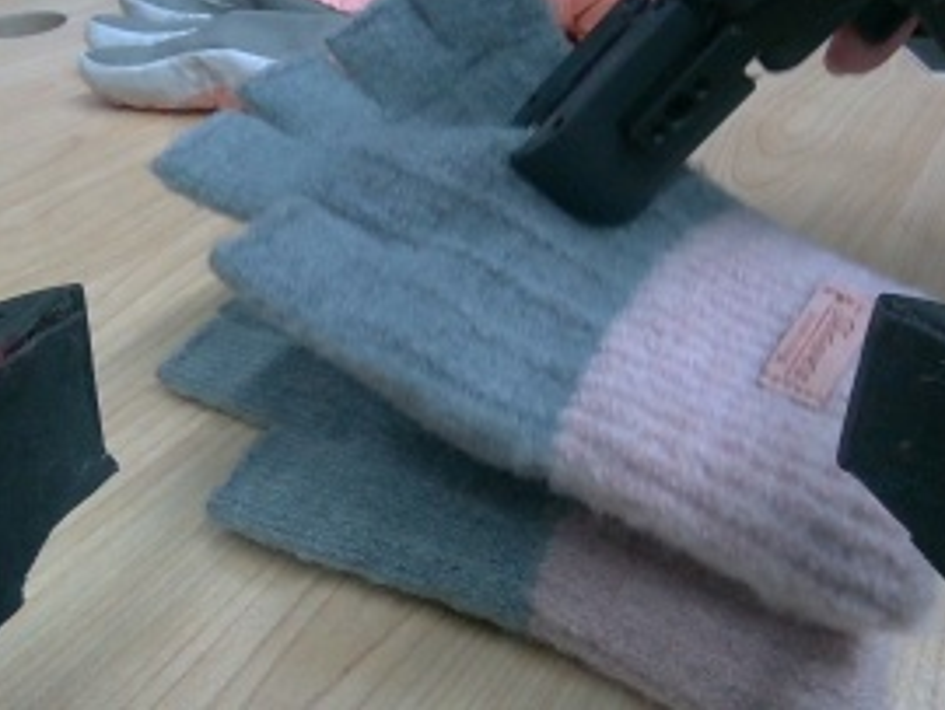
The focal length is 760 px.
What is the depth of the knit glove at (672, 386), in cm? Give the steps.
True span ≈ 14.8 cm
Edge pixels: (306, 60), (923, 609)
Span in the image = √((923 - 306)² + (609 - 60)²) = 826 px
Depth = focal length × true span / span in the image = 760 × 14.8 / 826 = 13.6 cm
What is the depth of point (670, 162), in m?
0.14
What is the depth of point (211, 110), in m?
0.32
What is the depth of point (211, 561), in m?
0.15
